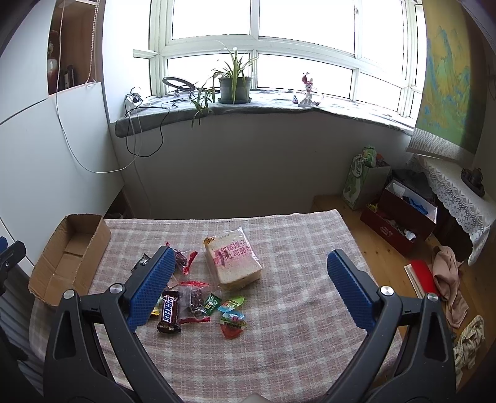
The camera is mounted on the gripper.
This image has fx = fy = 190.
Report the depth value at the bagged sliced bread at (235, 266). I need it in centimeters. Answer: Approximately 31.7 centimeters
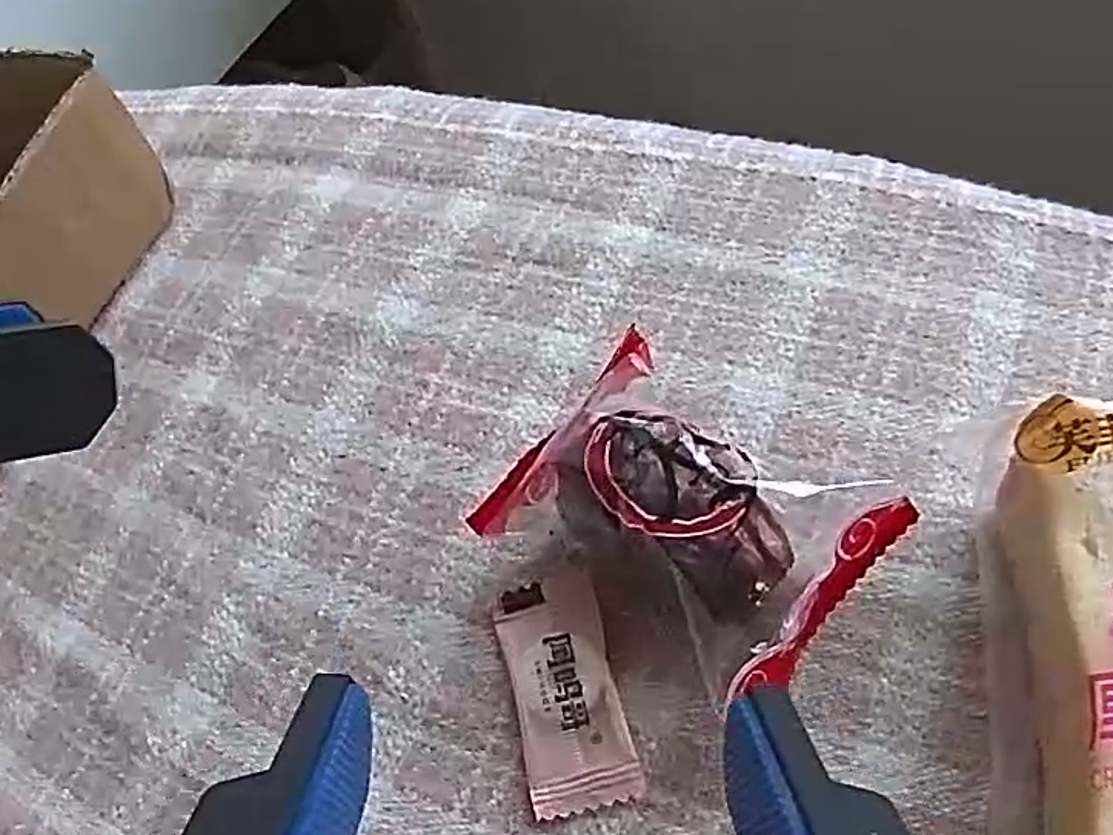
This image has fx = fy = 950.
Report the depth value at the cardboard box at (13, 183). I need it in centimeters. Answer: Approximately 22.5 centimeters
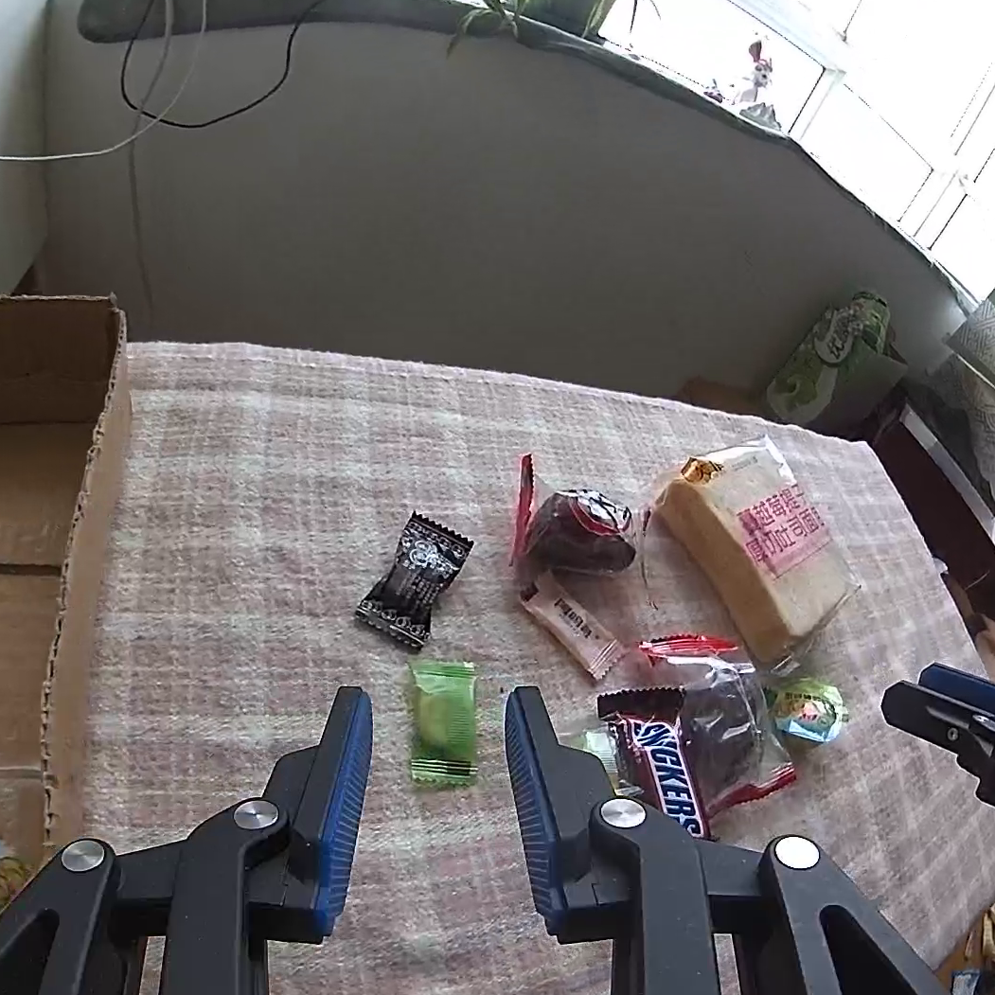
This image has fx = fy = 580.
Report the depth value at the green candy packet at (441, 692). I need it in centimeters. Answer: Approximately 20.5 centimeters
